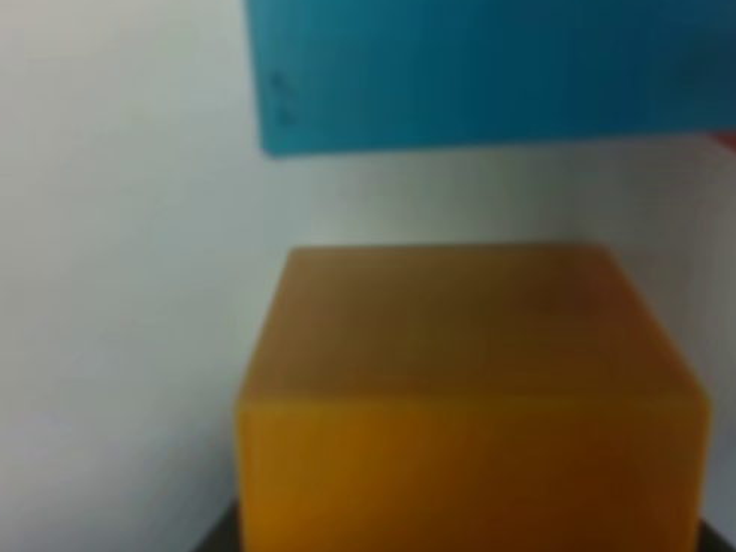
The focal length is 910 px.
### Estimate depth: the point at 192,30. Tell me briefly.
Close to 110mm.

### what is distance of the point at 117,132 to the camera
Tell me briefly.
Around 114mm.

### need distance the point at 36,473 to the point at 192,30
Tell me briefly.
Roughly 63mm in a straight line.

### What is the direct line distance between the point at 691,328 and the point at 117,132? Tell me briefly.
It comes to 80mm.

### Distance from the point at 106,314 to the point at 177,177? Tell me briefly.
Somewhere around 20mm.

